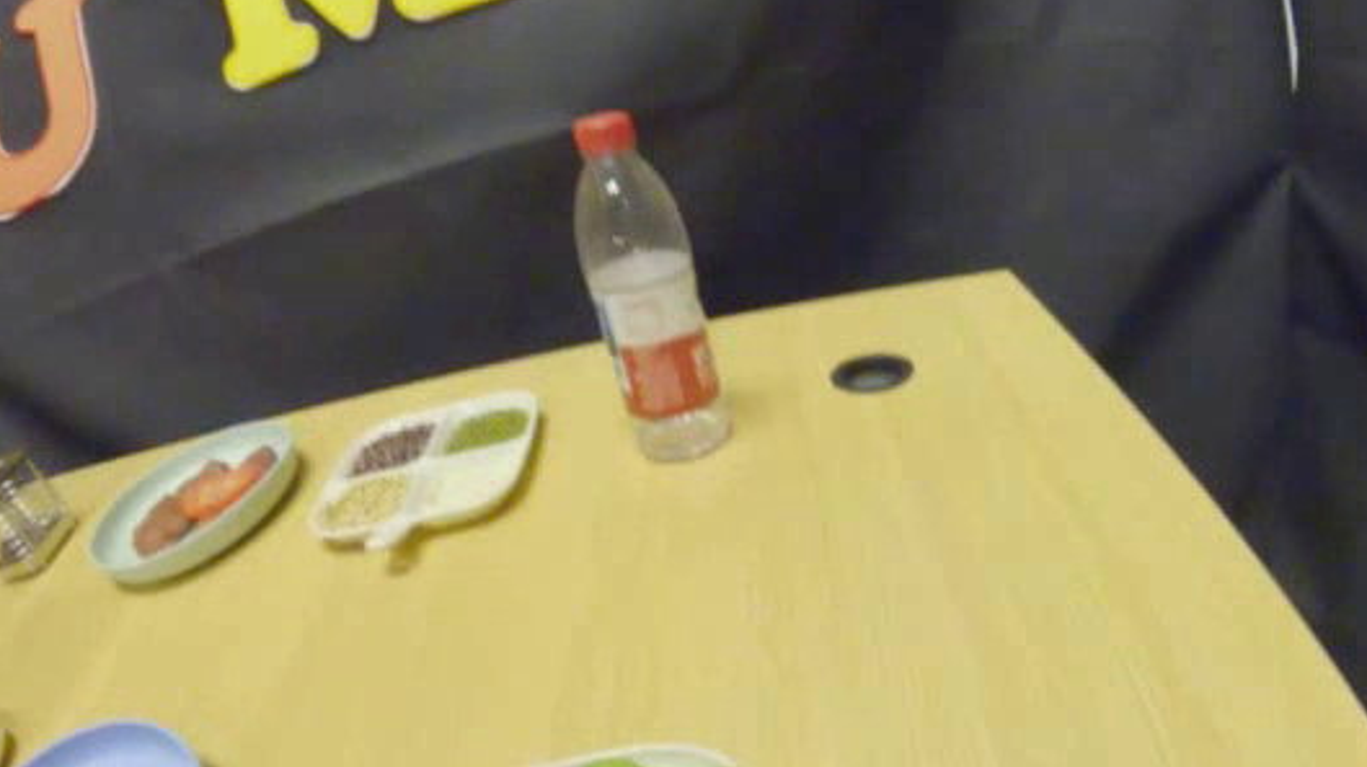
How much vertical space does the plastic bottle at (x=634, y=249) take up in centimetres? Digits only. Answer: 22.9
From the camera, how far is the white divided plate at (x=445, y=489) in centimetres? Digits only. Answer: 51.2
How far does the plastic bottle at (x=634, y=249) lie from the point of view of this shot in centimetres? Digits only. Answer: 43.0
